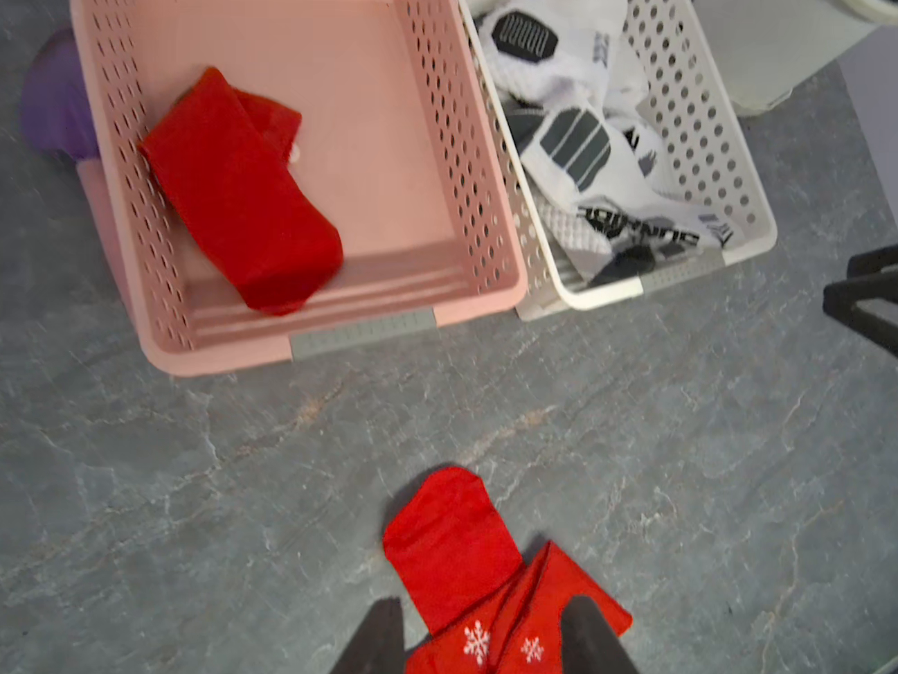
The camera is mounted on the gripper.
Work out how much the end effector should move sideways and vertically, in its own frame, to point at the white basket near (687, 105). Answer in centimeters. To center the white basket near (687, 105) on the tool axis, the gripper moves 18.5cm to the right and 9.1cm up.
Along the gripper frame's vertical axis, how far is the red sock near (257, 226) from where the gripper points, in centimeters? The TCP, moving up or down in the tool frame to center on the red sock near (257, 226), needs to go 2.3cm up.
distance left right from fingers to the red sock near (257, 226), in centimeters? 14.2cm to the left to line up with the red sock near (257, 226).
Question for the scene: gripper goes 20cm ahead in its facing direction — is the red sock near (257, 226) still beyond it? Yes.
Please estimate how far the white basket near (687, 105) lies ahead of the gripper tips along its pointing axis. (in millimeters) Around 390mm to go.
